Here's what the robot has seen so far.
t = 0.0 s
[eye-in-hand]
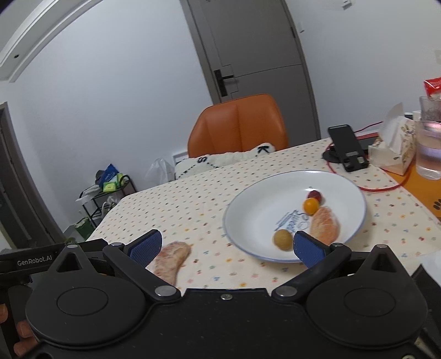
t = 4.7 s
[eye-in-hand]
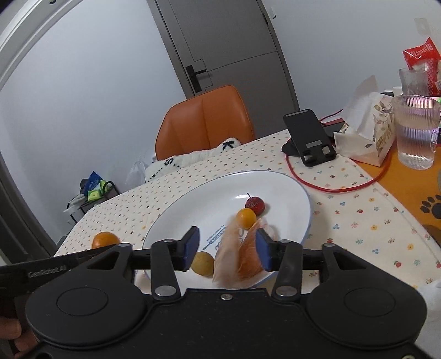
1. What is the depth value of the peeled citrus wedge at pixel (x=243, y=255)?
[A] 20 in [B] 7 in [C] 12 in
B
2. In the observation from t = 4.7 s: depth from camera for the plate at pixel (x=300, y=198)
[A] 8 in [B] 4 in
A
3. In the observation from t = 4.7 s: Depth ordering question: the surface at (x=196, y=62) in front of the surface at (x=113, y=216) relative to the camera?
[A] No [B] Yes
A
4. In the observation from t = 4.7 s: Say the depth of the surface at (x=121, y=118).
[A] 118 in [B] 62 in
B
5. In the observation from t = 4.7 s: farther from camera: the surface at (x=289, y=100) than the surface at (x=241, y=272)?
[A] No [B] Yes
B
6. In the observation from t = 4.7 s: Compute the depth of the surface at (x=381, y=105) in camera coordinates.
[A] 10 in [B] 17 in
A
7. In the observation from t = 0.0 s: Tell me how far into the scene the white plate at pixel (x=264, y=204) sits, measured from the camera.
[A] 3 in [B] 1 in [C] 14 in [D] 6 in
C
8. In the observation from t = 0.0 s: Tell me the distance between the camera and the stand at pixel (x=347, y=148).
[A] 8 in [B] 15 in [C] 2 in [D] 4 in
B
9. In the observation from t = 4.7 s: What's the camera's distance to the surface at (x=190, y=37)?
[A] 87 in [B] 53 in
B
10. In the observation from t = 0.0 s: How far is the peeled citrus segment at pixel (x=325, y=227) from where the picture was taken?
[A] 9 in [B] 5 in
A
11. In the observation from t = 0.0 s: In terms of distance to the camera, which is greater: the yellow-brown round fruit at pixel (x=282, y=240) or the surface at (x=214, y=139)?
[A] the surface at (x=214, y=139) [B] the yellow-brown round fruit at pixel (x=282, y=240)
A
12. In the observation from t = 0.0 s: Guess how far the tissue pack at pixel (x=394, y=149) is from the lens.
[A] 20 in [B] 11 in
B
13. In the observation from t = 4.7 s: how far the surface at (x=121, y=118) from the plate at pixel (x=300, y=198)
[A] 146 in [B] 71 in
B
